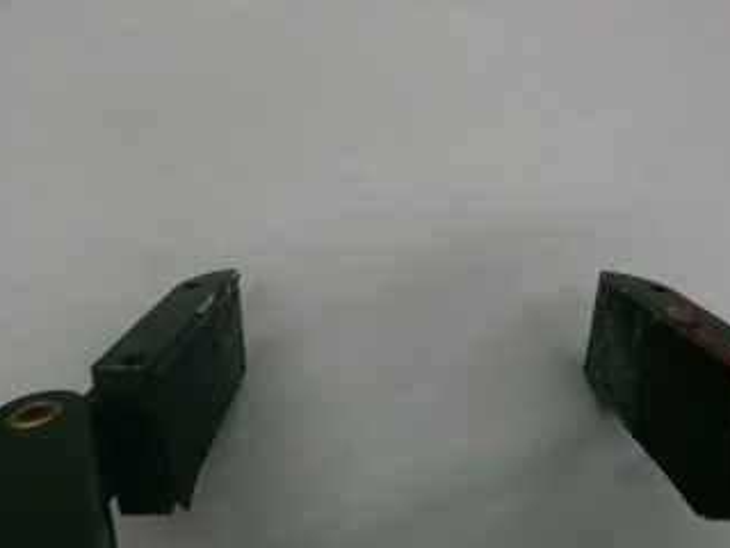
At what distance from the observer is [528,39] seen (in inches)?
6.38

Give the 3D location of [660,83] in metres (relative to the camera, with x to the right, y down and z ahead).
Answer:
(0.091, -0.059, 0.150)

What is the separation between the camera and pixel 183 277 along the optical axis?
0.124m

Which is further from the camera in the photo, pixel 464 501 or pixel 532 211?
pixel 532 211

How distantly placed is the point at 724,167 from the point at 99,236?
0.558ft

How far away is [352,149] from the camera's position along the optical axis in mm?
142

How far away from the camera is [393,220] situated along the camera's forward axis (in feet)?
0.426

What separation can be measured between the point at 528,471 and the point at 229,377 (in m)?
0.063

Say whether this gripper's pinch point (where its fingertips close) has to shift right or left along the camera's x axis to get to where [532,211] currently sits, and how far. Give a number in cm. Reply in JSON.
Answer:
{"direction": "right", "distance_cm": 3.4}

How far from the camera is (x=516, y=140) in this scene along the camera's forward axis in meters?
0.141

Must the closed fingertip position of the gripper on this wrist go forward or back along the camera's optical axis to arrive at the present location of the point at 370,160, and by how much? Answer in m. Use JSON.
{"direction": "forward", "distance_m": 0.026}

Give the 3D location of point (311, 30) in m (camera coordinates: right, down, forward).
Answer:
(-0.018, -0.082, 0.166)

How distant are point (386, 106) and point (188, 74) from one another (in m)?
0.065

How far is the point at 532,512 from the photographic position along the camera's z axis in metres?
0.098

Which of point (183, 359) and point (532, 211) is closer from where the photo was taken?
point (183, 359)

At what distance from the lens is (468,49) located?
161 mm

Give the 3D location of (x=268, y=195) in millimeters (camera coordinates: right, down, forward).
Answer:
(-26, -21, 135)

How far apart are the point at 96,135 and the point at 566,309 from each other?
141 mm

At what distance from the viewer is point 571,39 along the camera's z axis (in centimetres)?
16.1

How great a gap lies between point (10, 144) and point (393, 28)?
125 millimetres

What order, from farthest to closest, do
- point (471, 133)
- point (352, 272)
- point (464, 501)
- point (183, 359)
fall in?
point (471, 133), point (352, 272), point (464, 501), point (183, 359)

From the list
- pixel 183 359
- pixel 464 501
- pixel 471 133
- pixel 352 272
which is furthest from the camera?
pixel 471 133

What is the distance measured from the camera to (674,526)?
0.284 feet

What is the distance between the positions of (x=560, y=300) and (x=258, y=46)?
0.407 ft

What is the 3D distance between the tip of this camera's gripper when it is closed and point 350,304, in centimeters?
1.5

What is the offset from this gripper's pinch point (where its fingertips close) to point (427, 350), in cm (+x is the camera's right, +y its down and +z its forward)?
(0.4, 1.0, 0.0)

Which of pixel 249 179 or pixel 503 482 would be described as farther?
pixel 249 179
